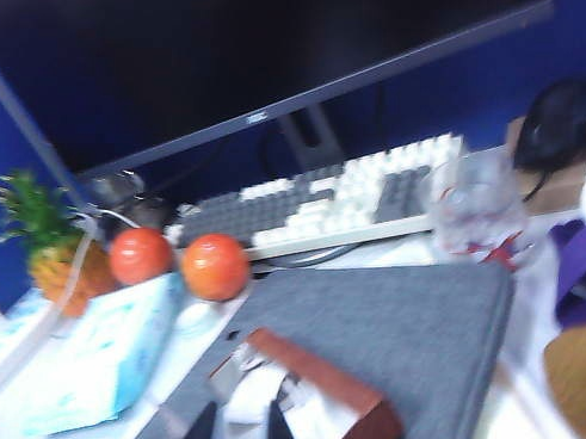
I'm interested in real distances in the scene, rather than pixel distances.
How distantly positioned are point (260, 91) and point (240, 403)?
32.3 centimetres

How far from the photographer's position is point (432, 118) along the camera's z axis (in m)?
0.677

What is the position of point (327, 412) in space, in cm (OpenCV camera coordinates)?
(2.1, 11.8, 33.8)

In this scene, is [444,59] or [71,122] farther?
[71,122]

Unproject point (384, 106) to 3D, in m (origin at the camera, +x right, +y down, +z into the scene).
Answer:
(0.117, -0.144, 0.688)

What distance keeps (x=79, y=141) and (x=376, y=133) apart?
1.281ft

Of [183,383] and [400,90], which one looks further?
[400,90]

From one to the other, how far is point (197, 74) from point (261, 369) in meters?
0.336

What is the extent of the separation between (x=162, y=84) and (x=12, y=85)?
8.81 inches

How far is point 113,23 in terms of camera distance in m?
0.594

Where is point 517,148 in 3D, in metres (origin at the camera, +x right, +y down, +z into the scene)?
(0.223, -0.071, 0.538)

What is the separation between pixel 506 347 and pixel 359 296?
0.409ft

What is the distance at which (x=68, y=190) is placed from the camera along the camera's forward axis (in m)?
0.929

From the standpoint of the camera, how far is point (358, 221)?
589 mm

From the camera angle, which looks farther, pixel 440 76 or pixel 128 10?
pixel 440 76

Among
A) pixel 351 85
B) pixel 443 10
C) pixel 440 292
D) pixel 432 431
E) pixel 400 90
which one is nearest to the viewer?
pixel 432 431

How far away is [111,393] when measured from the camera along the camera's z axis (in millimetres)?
527

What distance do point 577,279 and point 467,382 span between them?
10.0 cm

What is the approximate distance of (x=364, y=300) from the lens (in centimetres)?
46.2

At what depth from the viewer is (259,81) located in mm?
577

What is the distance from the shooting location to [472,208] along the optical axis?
0.444m

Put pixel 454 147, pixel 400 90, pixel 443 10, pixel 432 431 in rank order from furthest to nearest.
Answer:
1. pixel 400 90
2. pixel 454 147
3. pixel 443 10
4. pixel 432 431

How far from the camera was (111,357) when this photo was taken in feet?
1.840
